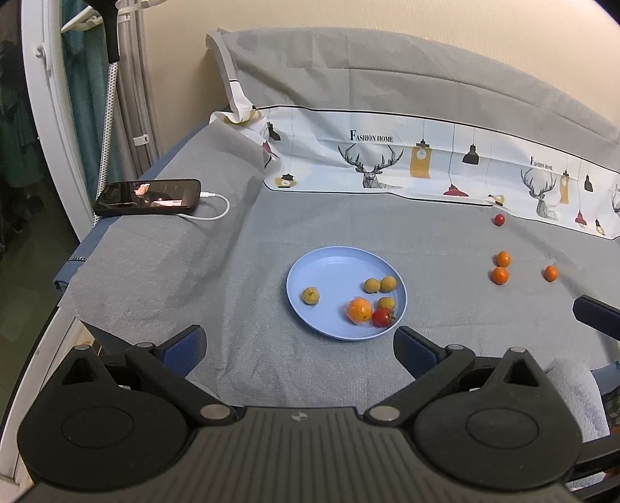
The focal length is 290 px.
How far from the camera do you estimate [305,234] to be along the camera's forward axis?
0.580 metres

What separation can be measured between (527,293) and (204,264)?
0.621 m

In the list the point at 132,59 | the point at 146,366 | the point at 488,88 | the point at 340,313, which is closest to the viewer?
the point at 146,366

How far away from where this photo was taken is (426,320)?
0.432m

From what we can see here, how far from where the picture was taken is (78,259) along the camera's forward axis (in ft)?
0.913

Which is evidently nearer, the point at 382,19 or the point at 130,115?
the point at 382,19

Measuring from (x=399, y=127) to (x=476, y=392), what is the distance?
789 millimetres

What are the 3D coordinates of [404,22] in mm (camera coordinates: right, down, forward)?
(312, -721, 614)

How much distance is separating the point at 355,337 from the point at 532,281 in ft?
1.473

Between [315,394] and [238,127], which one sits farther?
[238,127]

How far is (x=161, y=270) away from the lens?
0.307 metres

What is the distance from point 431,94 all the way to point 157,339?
827 millimetres

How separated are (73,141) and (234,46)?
0.615 meters

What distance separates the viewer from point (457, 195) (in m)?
0.711

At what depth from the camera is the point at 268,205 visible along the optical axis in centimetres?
65.2

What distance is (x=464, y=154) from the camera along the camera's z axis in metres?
0.713

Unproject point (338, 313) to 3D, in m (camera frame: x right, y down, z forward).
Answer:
(0.056, 0.084, 0.436)

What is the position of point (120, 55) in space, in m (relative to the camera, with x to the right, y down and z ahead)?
(-0.489, -0.547, 0.512)

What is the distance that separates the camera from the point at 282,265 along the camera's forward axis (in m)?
0.509

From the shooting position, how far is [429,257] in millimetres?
545

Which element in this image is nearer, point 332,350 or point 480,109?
point 332,350

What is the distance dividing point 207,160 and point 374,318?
390mm

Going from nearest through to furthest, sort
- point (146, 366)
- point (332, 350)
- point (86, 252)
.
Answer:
point (146, 366)
point (86, 252)
point (332, 350)
